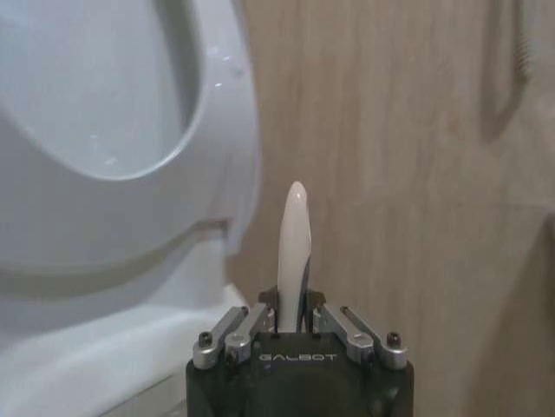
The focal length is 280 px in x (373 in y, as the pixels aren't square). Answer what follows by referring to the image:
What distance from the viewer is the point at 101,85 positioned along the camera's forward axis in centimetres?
29.3

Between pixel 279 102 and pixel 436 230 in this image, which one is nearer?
pixel 436 230

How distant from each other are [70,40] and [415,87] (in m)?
0.533

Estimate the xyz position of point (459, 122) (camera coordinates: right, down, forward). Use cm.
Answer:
(32.0, -11.9, 49.3)

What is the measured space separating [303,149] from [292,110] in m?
0.080

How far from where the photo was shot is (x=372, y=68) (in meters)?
0.578

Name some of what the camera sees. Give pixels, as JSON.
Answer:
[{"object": "toilet brush", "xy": [293, 252]}]

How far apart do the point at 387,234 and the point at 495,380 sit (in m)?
0.252

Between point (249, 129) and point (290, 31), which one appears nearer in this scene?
point (249, 129)

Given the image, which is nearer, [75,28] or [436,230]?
[75,28]

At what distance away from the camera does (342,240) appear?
2.043 ft

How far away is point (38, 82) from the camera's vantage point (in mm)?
249

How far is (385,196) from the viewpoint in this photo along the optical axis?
1.863ft

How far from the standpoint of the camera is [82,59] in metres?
0.281

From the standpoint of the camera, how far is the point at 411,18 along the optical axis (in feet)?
1.754

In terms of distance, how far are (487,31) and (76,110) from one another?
603 mm

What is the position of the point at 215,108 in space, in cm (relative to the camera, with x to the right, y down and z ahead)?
(-7.1, -8.9, 32.0)

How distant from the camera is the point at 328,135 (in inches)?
25.11
